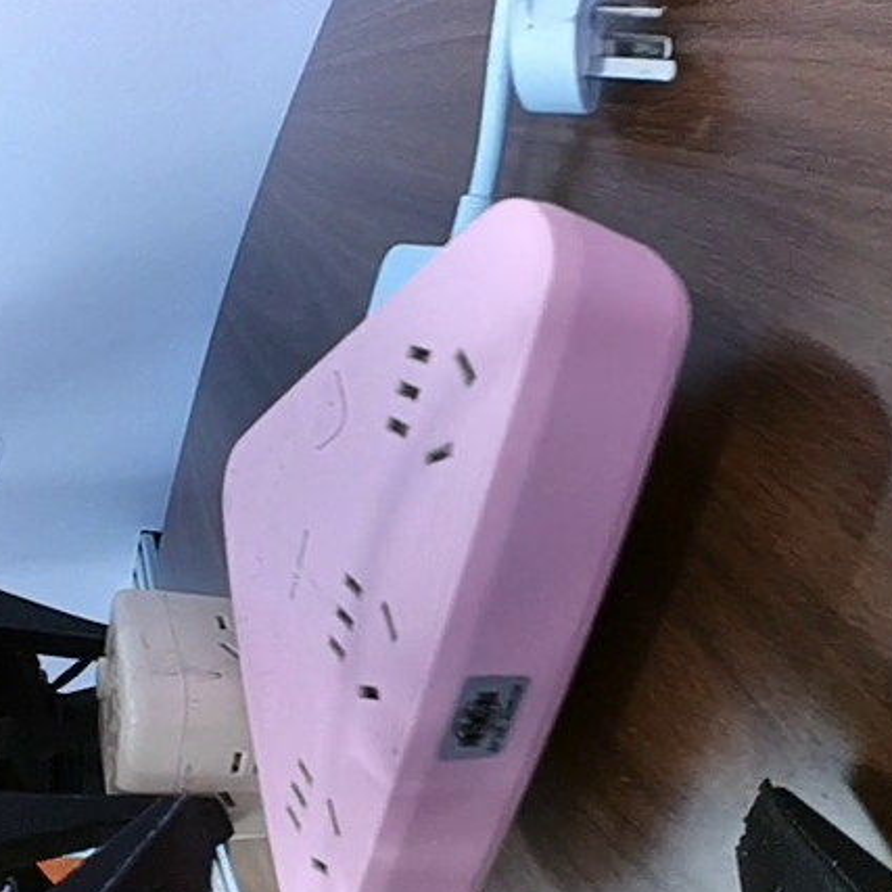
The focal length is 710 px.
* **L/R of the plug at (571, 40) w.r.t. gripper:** Right
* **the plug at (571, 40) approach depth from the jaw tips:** 10.6 cm
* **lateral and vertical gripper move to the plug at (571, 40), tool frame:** Right 2.3 cm, up 11.9 cm
